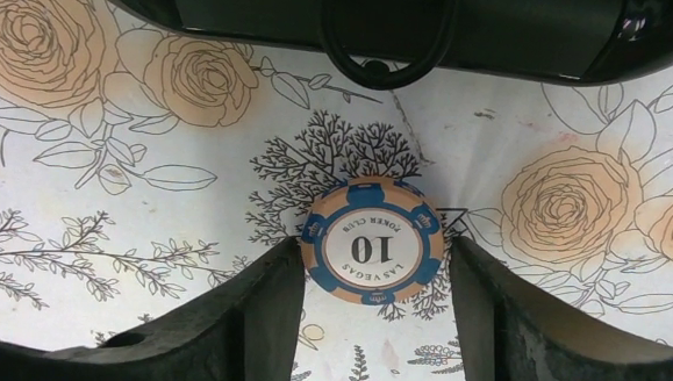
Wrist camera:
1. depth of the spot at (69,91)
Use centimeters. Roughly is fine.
14
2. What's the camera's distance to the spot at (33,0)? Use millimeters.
124
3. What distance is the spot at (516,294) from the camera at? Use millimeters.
94
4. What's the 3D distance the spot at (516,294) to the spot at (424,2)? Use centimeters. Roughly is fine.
6
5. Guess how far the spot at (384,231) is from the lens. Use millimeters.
135
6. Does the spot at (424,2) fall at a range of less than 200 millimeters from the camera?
Yes
